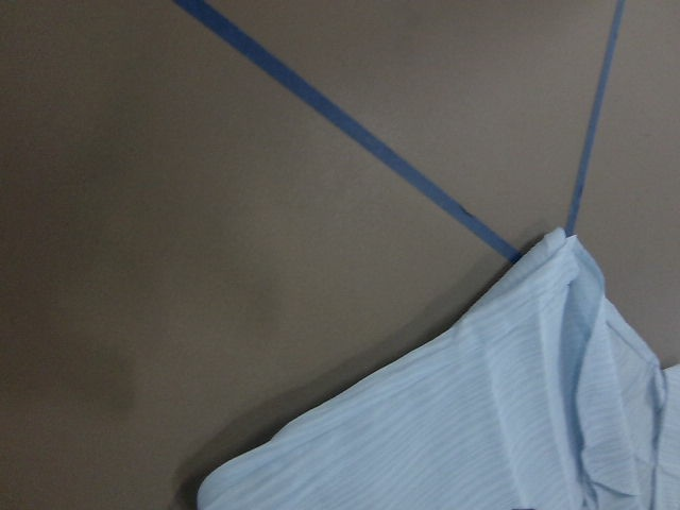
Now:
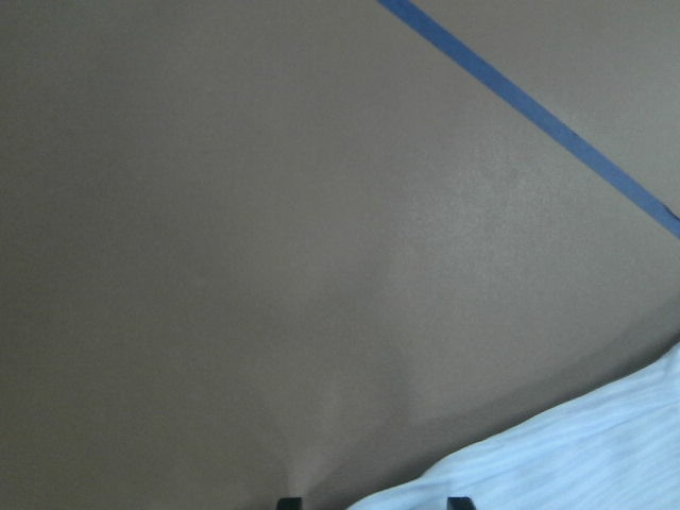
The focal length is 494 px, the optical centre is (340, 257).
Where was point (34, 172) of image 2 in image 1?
out of view
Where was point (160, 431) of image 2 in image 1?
[66, 382]
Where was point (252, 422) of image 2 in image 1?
[154, 367]
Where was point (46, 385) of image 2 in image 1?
out of view
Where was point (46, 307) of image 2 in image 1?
out of view
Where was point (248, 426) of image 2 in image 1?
[151, 371]
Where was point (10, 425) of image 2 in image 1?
out of view
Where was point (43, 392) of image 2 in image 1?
out of view
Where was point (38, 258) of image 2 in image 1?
out of view
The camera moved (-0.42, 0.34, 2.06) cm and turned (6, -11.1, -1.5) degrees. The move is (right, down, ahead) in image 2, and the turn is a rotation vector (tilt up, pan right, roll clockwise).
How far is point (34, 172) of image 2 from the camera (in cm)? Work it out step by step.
In image 1: out of view, so can't triangulate
Depth by eye ≈ 14.8 cm
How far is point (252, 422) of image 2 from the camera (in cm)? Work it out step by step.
In image 1: (154, 367)
Lens distortion: small
Without the rotation = (154, 367) rotated by (-6, 11.1, 1.5) degrees = (250, 412)
Disparity in y = 412 − 422 = -10 px
Pixels from centre = 412 − 257 = 155 px
Depth = (focal length × move down − pixels from centre × move ahead) / disparity = (494 × 0.34 − 155 × 2.06) / (-10) = (167.96 − 319.3) / (-10) = -151.34 / (-10) = 15.1 cm
